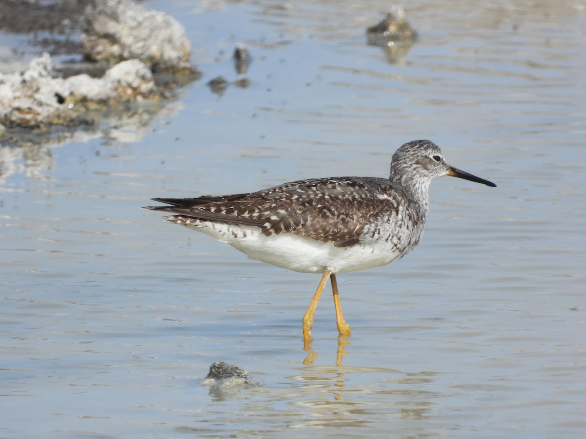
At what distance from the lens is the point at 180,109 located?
16.0 meters

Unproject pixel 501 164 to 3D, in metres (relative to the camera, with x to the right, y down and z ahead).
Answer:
(2.79, -0.74, 12.92)

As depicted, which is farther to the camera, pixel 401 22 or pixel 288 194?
pixel 401 22

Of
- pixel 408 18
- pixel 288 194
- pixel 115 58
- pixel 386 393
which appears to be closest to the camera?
pixel 386 393

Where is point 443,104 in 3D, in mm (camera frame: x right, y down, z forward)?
(2462, -1873, 15765)

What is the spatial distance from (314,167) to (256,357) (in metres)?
5.30

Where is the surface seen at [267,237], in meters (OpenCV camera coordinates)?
(-0.21, 0.15, 8.10)

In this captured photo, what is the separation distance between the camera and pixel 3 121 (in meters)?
14.6

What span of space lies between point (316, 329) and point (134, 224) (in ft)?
10.6

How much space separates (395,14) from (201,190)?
35.4 ft

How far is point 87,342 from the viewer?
308 inches

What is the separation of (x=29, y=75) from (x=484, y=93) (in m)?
7.48

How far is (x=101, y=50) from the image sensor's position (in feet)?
60.1

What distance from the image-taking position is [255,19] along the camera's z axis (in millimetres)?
23286

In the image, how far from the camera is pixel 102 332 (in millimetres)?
8097

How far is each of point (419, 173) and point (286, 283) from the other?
1.71 metres

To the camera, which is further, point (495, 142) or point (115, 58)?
point (115, 58)

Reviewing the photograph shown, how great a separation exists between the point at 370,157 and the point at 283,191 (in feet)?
16.2

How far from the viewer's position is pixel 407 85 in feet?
56.1

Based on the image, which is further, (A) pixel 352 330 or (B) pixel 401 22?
(B) pixel 401 22

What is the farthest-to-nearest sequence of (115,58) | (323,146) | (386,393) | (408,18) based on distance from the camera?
(408,18) → (115,58) → (323,146) → (386,393)

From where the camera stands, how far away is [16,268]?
9557mm

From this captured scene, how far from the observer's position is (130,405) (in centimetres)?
664
